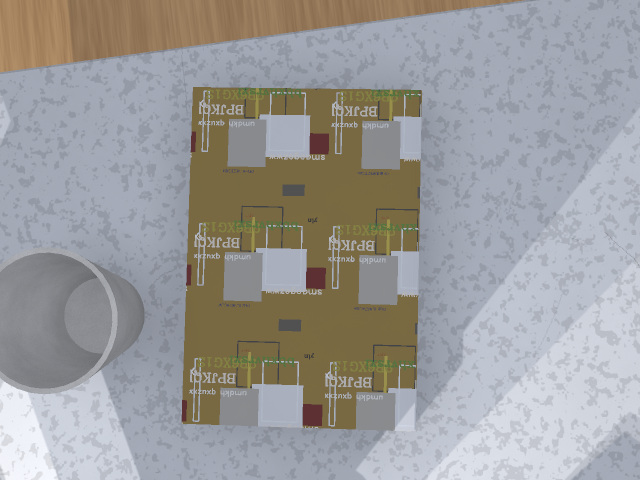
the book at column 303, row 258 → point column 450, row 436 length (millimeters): 151
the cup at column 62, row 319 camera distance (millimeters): 575
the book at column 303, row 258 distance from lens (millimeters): 550
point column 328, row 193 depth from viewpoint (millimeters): 552
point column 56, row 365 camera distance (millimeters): 525
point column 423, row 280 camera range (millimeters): 571
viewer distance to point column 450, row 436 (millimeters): 564
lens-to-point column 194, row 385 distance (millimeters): 549
